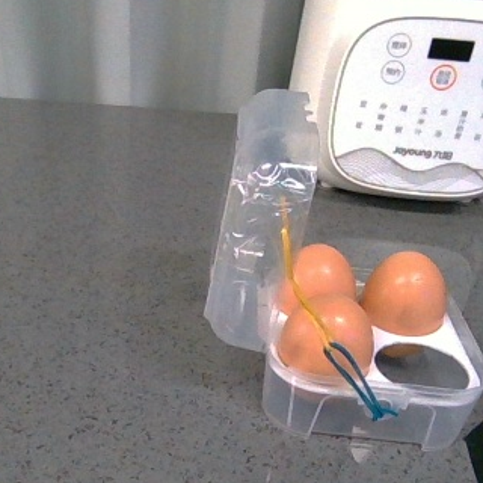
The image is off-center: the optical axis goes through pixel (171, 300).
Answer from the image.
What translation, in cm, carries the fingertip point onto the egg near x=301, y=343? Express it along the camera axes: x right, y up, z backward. (5.0, 0.2, -17.3)
